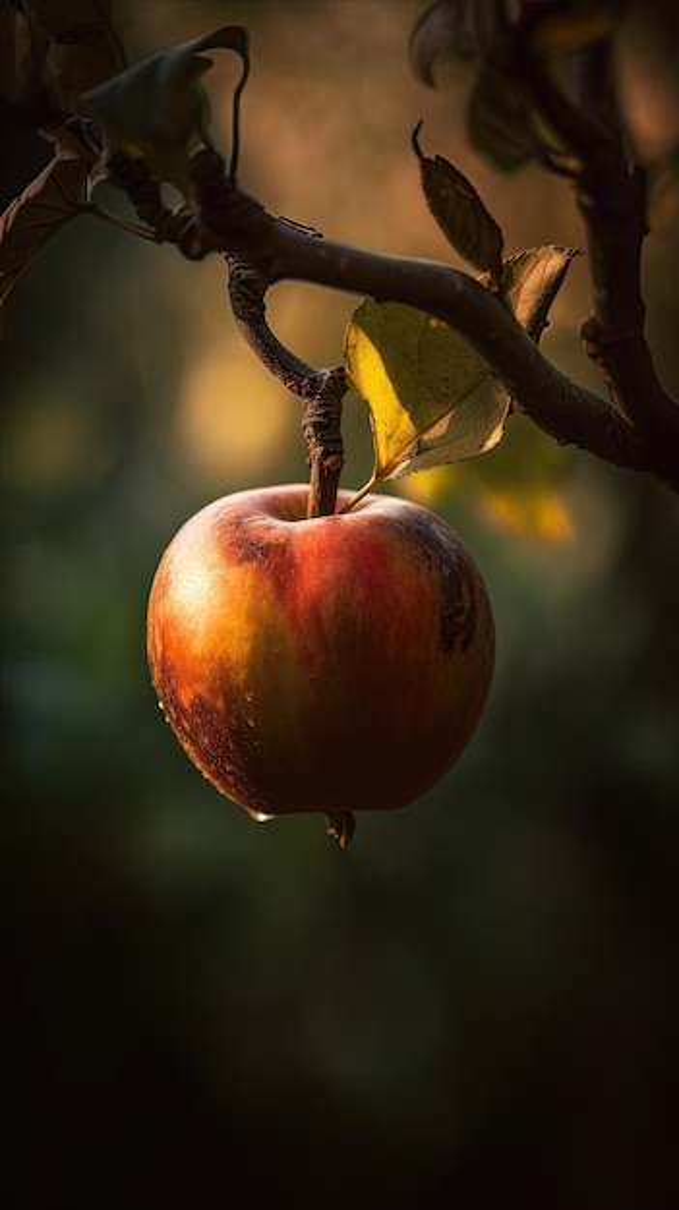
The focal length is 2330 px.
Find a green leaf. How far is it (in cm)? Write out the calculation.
Location: (440, 372)
Edge pixels: (353, 503), (560, 248)
Size in pixels = √((560 - 353)² + (503 - 248)²) = 328 px
True size ≈ 7.4 cm
Depth = focal length · true size / size in pixels = 2330 · 7.4 / 328 = 52.6 cm
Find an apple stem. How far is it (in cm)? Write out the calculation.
Location: (296, 379)
Edge pixels: (235, 256), (335, 507)
Size in pixels = √((335 - 235)² + (507 - 256)²) = 270 px
True size ≈ 6.0 cm
Depth = focal length · true size / size in pixels = 2330 · 6.0 / 270 = 51.8 cm
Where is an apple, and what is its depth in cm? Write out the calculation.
Location: (318, 648)
Edge pixels: (151, 602), (484, 698)
Size in pixels = √((484 - 151)² + (698 - 602)²) = 347 px
True size ≈ 7.8 cm
Depth = focal length · true size / size in pixels = 2330 · 7.8 / 347 = 52.4 cm
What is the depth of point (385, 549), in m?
0.53
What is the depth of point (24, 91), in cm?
44.8
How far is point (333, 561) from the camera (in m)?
0.52
